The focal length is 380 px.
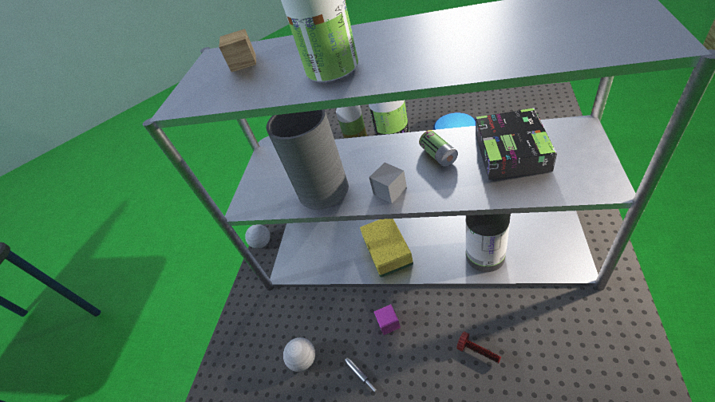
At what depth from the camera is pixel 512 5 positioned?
39.2cm

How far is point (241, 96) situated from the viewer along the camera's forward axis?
1.254ft

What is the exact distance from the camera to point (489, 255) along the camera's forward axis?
523 mm

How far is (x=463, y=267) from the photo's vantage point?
56.7 cm

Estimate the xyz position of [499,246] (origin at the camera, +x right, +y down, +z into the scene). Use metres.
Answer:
(0.190, 0.060, 0.511)

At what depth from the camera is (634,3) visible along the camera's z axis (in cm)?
34.6

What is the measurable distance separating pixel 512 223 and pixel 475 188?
0.619ft

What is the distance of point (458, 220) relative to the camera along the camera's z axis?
24.65 inches

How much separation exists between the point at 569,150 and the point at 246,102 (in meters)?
0.375

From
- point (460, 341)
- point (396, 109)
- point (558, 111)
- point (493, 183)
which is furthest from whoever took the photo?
point (558, 111)

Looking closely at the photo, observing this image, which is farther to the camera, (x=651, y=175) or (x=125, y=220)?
(x=125, y=220)

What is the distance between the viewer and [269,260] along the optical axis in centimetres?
66.5

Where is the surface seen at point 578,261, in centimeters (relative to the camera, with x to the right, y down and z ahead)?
(30.9, 8.4, 53.6)

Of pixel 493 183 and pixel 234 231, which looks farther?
pixel 234 231

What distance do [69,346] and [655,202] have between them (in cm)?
224.8

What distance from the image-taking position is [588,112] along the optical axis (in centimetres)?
175.3

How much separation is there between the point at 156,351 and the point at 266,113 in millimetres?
1362
